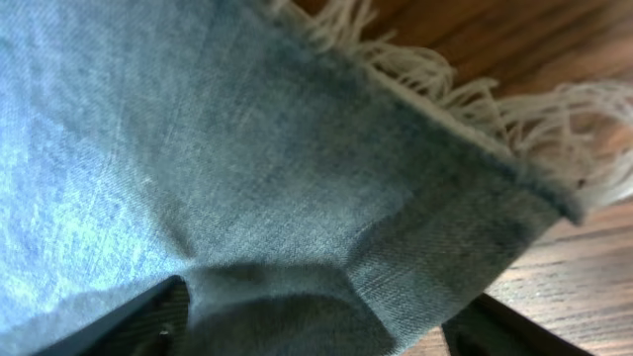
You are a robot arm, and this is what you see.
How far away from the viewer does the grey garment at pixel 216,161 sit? Close to 7.8 centimetres.
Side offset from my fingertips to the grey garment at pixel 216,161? 2.4 centimetres to the left, approximately.
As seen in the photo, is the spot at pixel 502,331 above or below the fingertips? In the photo, the spot at pixel 502,331 is below the fingertips.
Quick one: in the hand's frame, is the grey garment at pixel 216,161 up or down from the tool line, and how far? Move 4.2 centimetres up.
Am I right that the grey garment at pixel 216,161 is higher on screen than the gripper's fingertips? Yes.
